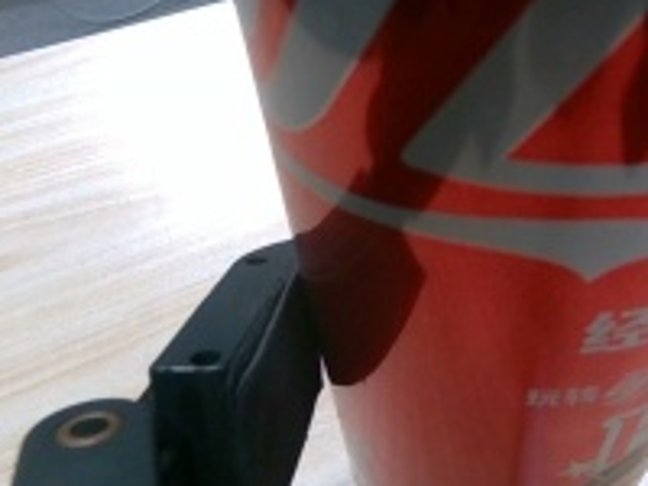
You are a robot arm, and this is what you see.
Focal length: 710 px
Q: Does the can at (549, 215) appear closer to the camera than pixel (383, 419) in this picture? Answer yes or no.
A: yes
Q: Estimate how far the can at (549, 215) lies from pixel (63, 325) in the physical scene. Answer in centimetres. Number only.
A: 18.8
Q: By how much does the camera's distance to pixel (296, 309) exceed its distance to pixel (536, 215) in centimetres? Number only.
A: 3.7
Q: Taking depth into account, what's the distance between pixel (66, 124) and pixel (176, 205) in centimetres? Number only.
A: 6.4
